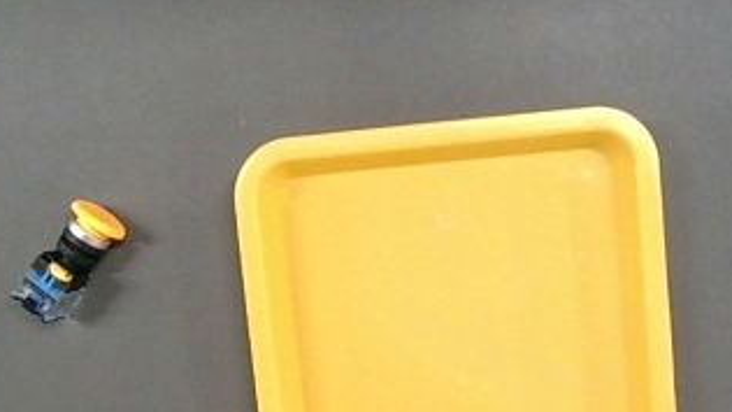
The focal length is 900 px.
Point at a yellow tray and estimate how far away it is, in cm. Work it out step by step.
Pixel: (456, 278)
Edge pixels: (259, 399), (671, 360)
Span in the image = √((671 − 259)² + (399 − 360)²) = 414 px
Actual span ≈ 26.4 cm
Distance from the camera = focal length × actual span ÷ span in the image = 900 × 26.4 ÷ 414 = 57.4 cm
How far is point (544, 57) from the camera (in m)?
0.576
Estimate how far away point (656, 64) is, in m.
0.572
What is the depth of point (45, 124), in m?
0.603
